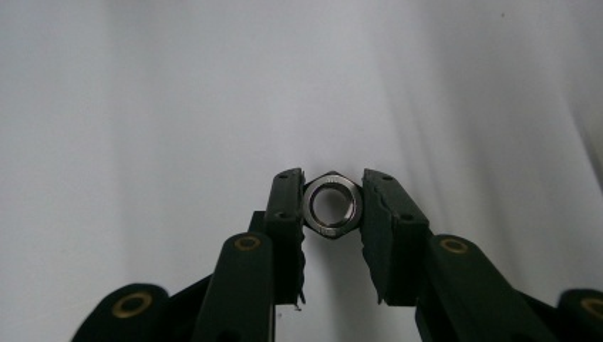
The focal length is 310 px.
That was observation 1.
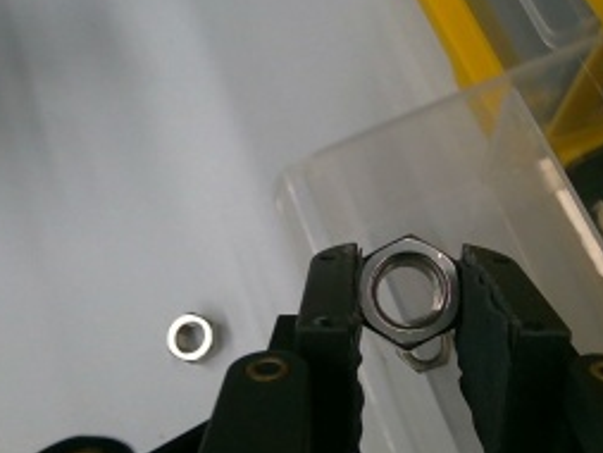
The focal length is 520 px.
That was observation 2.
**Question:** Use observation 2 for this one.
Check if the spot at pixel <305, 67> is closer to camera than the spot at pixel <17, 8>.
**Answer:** Yes.

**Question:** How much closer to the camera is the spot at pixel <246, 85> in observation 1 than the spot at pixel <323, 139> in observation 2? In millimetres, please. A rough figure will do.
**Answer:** 135 millimetres.

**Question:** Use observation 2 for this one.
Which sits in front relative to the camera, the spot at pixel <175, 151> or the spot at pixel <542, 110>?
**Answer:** The spot at pixel <542, 110>.

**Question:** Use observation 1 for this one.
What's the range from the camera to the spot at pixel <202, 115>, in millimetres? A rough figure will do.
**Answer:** 139 millimetres.

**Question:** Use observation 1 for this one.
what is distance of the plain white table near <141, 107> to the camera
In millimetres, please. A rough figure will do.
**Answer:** 144 millimetres.

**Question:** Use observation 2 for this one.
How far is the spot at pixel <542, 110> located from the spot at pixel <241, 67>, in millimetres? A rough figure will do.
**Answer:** 170 millimetres.

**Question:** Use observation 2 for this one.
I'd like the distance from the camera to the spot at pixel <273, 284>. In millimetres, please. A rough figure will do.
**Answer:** 254 millimetres.

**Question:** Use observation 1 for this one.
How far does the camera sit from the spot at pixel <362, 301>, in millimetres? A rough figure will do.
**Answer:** 118 millimetres.

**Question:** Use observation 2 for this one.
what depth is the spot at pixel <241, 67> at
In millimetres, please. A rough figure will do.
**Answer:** 295 millimetres.

